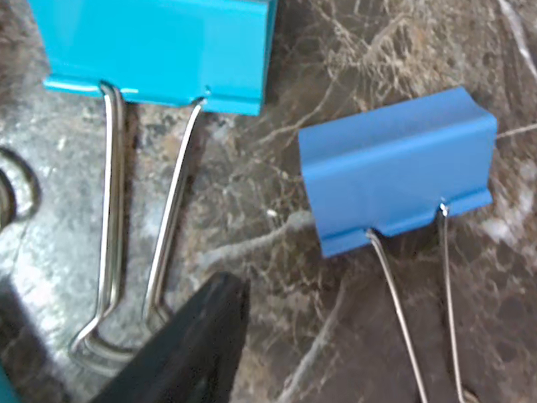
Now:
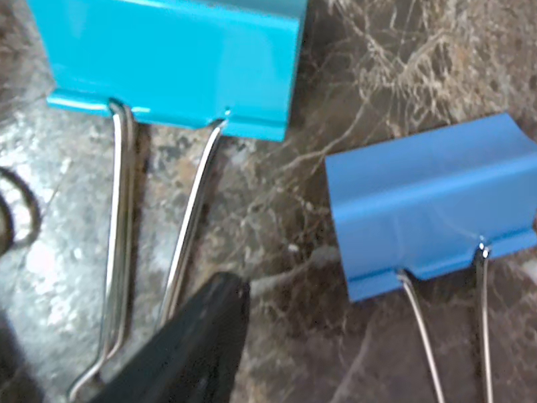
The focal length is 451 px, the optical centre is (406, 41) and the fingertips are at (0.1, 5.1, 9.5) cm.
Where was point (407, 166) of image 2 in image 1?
[373, 137]
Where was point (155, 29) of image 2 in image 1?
[140, 16]
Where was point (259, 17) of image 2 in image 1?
[234, 2]
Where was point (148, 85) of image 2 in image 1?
[136, 67]
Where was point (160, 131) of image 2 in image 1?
[147, 110]
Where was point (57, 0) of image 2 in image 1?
out of view
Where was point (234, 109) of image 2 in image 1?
[213, 88]
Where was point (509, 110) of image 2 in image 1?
[465, 84]
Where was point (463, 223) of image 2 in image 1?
[425, 186]
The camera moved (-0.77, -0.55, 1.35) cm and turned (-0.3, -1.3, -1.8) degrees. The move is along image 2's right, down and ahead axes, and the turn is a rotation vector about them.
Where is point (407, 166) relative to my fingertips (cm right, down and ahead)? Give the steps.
Same point in image 1: (373, 137)
Lens distortion: small
Corrected for the turn = (373, 137) rotated by (0.3, 1.3, 1.8) degrees = (380, 133)
Disparity in y = 133 - 166 = -33 px
Pixels from centre = 133 - 41 = 92 px
Depth = (focal length * move down - pixels from centre * move ahead) / disparity = (451 * (-0.55) - 92 * 1.35) / (-33) = (-248.05 - 124.2) / (-33) = -372.25 / (-33) = 11.3 cm
Right of the camera ≈ 0.0 cm
Down from the camera ≈ 2.9 cm
From the fingertips = (right, down, depth) - fingertips = (0.0, 2.9, 11.3) - (0.1, 5.1, 9.5) = (-0.1, -2.2, 1.8) cm
If I closed now, would that point be between the fingertips? no
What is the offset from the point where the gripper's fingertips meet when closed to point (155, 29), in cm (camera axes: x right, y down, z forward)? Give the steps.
Same point in image 1: (140, 16)
Lens distortion: small
Corrected for the turn = (140, 16) rotated by (0.3, 1.3, 1.8) degrees = (154, 6)
Disparity in y = 6 - 29 = -23 px
Pixels from centre = 6 - 41 = -35 px
Depth = (focal length * move down - pixels from centre * move ahead) / disparity = (451 * (-0.55) - (-35) * 1.35) / (-23) = (-248.05 - (-47.25)) / (-23) = -200.8 / (-23) = 8.7 cm
Right of the camera = (x - centre x) * depth / focal length = (155 - 406) * 8.7 / 451 = -4.8 cm
Down from the camera = (y - centre y) * depth / focal length = (29 - 41) * 8.7 / 451 = -0.2 cm
From the fingertips = (right, down, depth) - fingertips = (-4.8, -0.2, 8.7) - (0.1, 5.1, 9.5) = (-4.9, -5.3, -0.8) cm
If I closed now, would that point be between the fingertips? no
